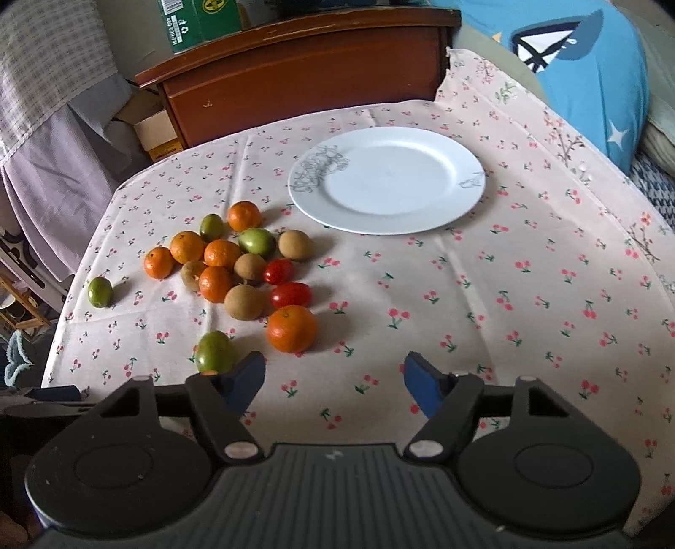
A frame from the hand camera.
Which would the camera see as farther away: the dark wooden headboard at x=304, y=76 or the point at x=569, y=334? the dark wooden headboard at x=304, y=76
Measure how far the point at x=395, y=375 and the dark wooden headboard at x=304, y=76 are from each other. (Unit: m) 0.433 meters
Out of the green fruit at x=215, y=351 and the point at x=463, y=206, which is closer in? the green fruit at x=215, y=351
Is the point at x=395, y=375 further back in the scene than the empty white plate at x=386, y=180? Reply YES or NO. NO
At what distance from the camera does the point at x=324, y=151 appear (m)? 0.358 meters
